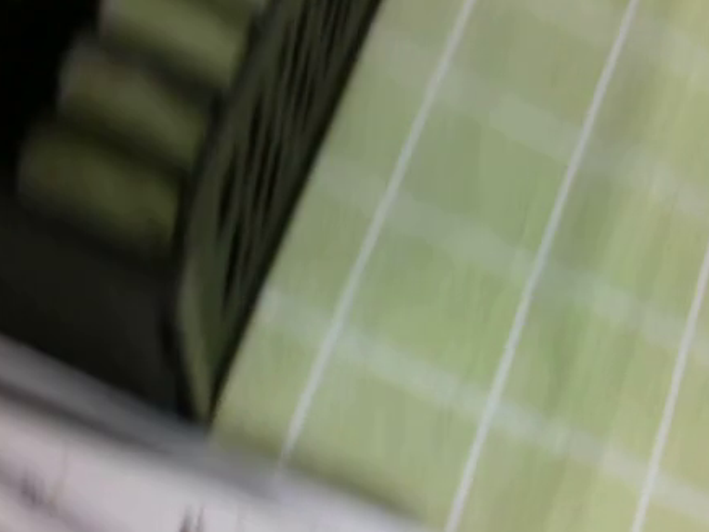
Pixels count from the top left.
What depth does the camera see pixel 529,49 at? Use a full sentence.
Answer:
The camera is separated from pixel 529,49 by 0.328 meters.
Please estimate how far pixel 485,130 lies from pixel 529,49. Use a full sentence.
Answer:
A string stretched from pixel 485,130 to pixel 529,49 would measure 0.034 meters.
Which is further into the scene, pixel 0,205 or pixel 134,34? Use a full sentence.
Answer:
Of pixel 0,205 and pixel 134,34, the one farther from the camera is pixel 134,34.
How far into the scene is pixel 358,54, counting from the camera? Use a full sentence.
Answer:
The distance from the camera to pixel 358,54 comes out to 0.317 meters.
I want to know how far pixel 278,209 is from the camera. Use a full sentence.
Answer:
The photo places pixel 278,209 at a depth of 0.272 meters.
